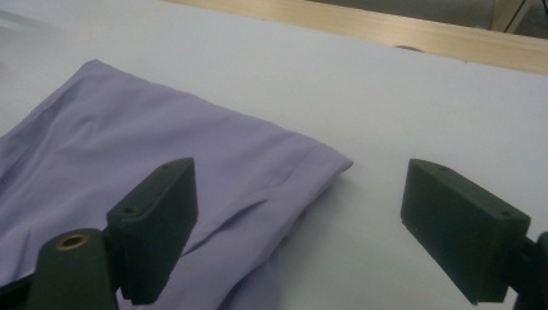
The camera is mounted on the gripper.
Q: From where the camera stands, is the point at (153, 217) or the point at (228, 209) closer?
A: point at (153, 217)
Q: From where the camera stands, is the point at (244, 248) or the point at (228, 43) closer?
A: point at (244, 248)
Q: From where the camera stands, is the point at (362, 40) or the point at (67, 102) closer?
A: point at (67, 102)
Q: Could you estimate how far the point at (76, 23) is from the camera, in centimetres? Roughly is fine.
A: 34
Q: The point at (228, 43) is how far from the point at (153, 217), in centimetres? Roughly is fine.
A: 26
